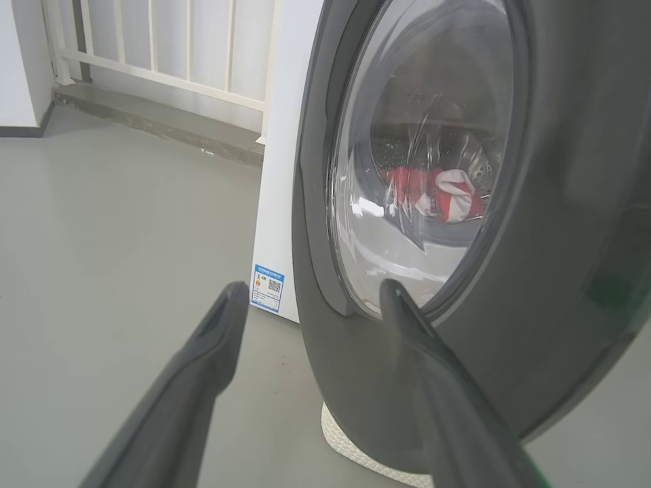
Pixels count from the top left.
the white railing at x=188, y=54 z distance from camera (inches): 53.6
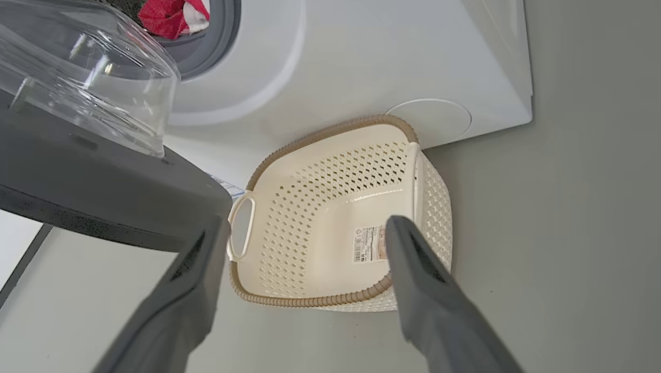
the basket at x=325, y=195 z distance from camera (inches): 26.5
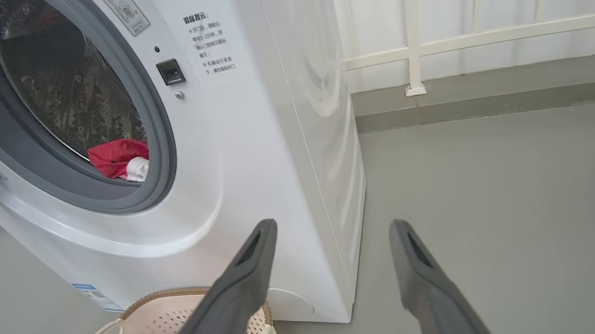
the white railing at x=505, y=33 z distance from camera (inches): 38.5
